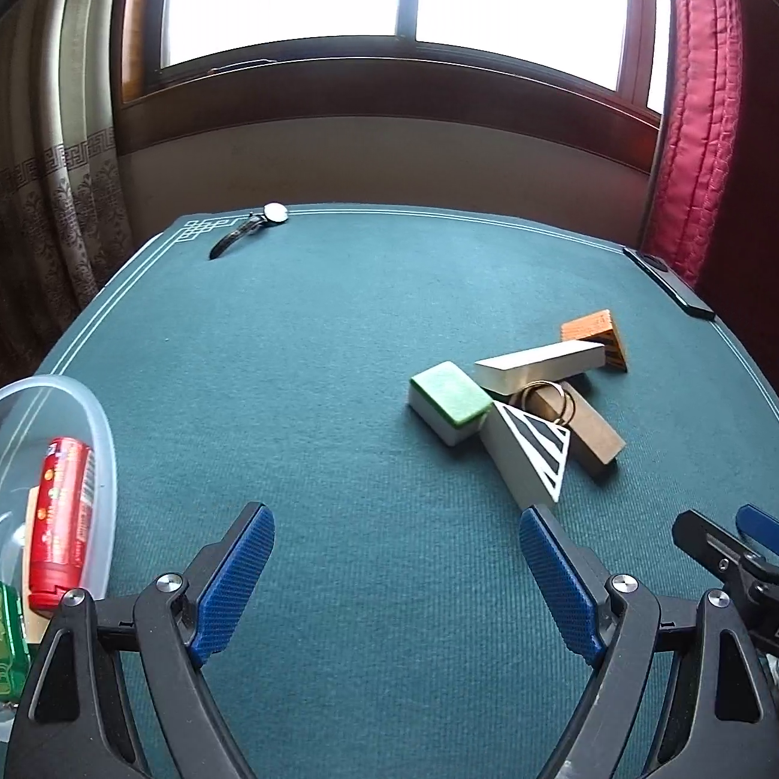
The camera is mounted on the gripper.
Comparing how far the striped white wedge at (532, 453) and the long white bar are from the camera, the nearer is the striped white wedge.
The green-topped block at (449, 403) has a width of 1.7in.
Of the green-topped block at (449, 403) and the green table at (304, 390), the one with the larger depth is the green table.
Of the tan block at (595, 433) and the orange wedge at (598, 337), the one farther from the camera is the orange wedge.
